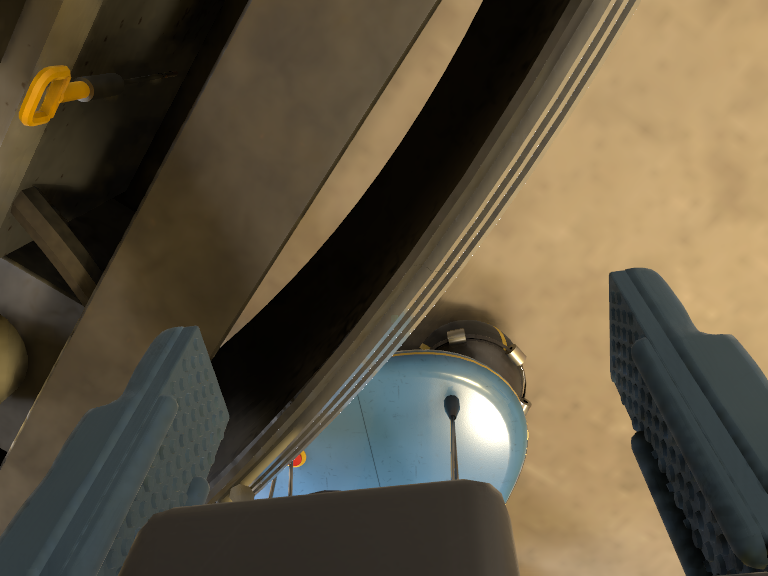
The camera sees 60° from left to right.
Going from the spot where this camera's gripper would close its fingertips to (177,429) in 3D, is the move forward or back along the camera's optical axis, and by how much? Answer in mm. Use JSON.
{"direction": "back", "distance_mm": 21}

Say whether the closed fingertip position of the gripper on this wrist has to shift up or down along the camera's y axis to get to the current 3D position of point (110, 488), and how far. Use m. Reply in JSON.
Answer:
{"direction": "down", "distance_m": 0.019}

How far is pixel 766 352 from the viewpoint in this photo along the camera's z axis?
1389 mm

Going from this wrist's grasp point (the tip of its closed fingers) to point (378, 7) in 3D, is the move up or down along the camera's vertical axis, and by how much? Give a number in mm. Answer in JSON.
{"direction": "up", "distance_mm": 221}

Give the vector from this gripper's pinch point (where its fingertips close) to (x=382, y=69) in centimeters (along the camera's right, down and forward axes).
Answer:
(-0.6, -18.1, 34.8)

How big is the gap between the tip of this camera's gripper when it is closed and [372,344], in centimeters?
40.9

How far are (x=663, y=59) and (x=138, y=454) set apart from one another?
4.222ft

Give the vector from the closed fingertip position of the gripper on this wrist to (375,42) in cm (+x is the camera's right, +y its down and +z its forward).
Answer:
(-1.1, -19.9, 34.1)

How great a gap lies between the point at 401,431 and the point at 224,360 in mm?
341

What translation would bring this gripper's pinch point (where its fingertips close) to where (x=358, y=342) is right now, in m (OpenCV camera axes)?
(-0.027, 0.031, 0.401)

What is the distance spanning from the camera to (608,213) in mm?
1303

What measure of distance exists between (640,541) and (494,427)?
26.69 inches

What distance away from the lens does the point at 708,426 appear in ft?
0.325

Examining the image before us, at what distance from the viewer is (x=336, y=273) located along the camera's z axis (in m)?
1.000

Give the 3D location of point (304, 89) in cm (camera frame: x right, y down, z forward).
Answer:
(-6.2, -15.4, 51.5)

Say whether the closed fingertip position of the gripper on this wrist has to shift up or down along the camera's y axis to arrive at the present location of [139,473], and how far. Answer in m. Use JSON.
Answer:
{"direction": "down", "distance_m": 0.018}

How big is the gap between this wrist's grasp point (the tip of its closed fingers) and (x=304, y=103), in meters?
0.400

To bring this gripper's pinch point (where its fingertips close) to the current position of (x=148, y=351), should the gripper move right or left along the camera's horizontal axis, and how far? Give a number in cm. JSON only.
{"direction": "left", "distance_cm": 5.8}

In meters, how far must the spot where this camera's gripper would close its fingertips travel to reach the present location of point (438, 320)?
1.257

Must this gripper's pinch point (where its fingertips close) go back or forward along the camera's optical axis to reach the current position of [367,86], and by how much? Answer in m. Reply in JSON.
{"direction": "forward", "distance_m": 0.353}
